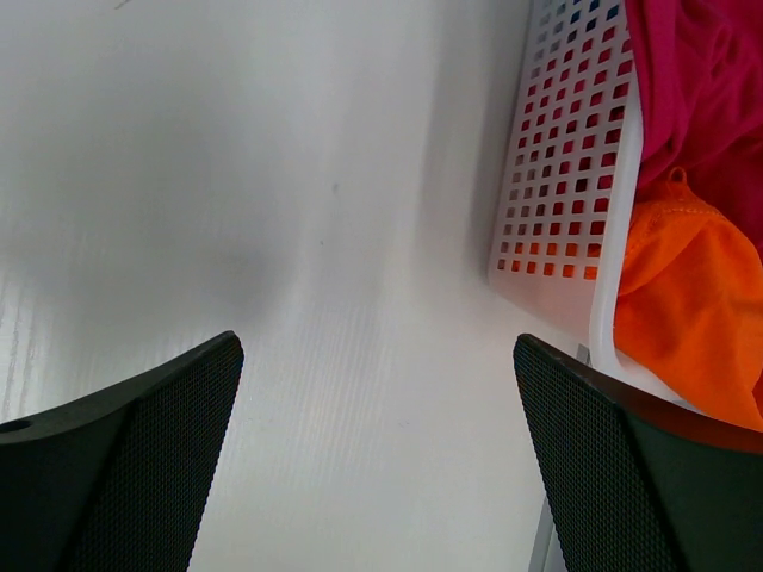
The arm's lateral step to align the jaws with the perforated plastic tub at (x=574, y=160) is 0.096 meters right.
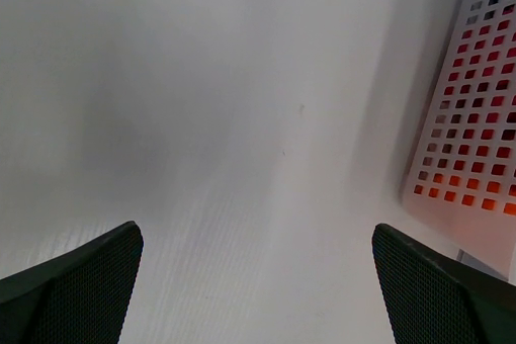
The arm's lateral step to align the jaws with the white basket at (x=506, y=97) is 0.147 meters right.
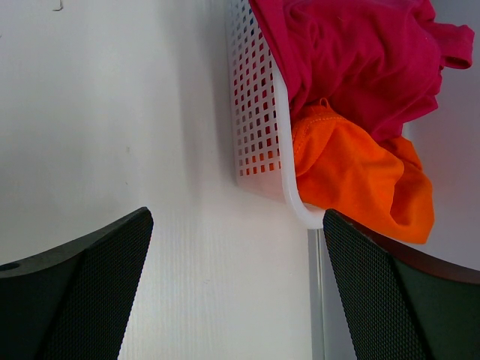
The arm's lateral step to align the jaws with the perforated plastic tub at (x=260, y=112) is 0.019 meters right.
